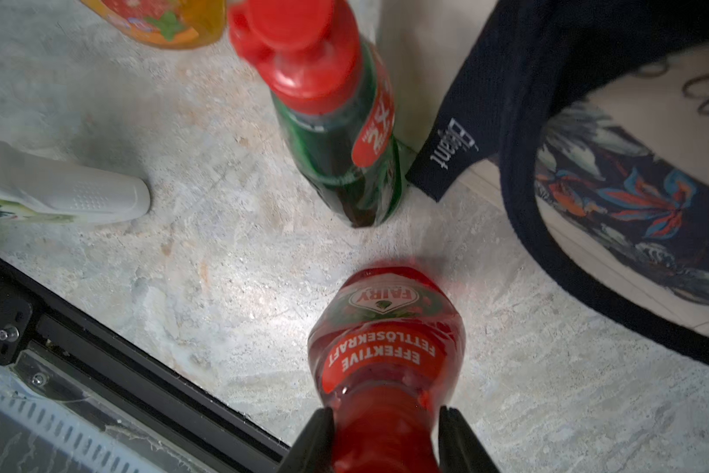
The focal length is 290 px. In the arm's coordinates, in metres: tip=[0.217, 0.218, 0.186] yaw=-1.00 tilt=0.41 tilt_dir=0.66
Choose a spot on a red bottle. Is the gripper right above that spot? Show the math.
Red bottle: pixel (386, 336)
Going straight down, the gripper lands at: (382, 425)
Error right in the picture: about 0.000 m
Error up in the picture: about 0.021 m
Picture right, in the arm's axes = (cos(yaw), sin(yaw)) = (cos(-1.00), sin(-1.00)) = (0.540, -0.841)
Picture up, in the arm's axes = (-sin(yaw), cos(yaw)) = (0.841, 0.540)
Move = error right * picture right + error up * picture up = 0.000 * (0.540, -0.841) + 0.021 * (0.841, 0.540) = (0.018, 0.011) m
Target = tip + move = (0.217, 0.218) + (0.018, 0.011) = (0.235, 0.229) m
Distance to move = sqrt(0.018^2 + 0.011^2) = 0.021 m
Lined up (within 0.02 m)? 0.021 >= 0.02, so no
